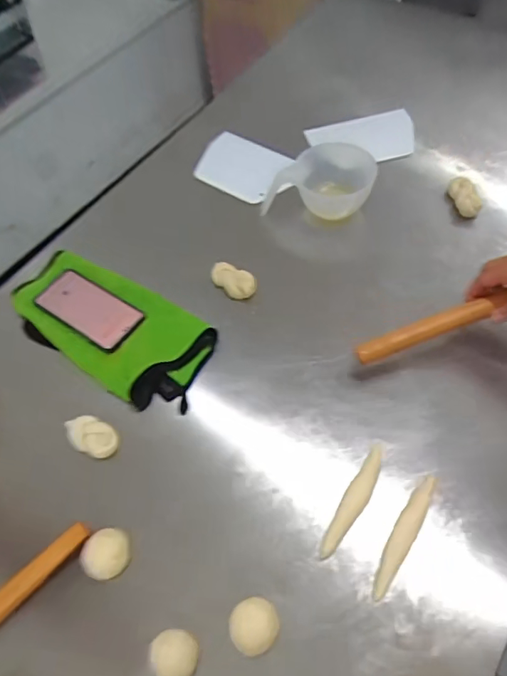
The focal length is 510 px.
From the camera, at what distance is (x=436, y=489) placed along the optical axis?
0.573 meters

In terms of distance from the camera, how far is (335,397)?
2.112 feet

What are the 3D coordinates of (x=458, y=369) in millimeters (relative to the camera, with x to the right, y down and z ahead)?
(260, 40, 651)

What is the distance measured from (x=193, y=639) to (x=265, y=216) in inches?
22.38

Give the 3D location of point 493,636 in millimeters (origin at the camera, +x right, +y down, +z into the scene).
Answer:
(230, 286, 492)

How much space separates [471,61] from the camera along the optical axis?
865 millimetres

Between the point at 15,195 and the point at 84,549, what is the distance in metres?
1.201

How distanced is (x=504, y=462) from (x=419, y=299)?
24.1cm

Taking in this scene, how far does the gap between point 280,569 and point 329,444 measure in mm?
149

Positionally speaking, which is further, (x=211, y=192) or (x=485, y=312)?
(x=211, y=192)

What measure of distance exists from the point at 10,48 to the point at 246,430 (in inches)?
47.14

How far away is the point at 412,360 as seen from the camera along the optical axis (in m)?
0.674

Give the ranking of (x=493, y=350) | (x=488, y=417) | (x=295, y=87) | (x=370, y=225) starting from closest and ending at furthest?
(x=488, y=417) < (x=493, y=350) < (x=370, y=225) < (x=295, y=87)

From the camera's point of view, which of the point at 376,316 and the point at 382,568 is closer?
the point at 382,568

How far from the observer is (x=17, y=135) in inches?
50.45

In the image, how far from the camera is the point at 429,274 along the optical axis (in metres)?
0.722

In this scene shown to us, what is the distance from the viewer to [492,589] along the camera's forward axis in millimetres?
515

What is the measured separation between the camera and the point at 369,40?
33.70 inches

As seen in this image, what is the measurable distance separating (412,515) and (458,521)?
0.159 feet

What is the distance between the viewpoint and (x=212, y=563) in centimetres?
55.2

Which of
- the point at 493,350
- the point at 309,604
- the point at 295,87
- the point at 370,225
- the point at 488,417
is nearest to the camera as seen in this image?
the point at 309,604

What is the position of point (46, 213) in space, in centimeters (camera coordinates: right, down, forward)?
(-61.8, -37.3, 153.3)

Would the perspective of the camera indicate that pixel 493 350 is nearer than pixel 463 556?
No
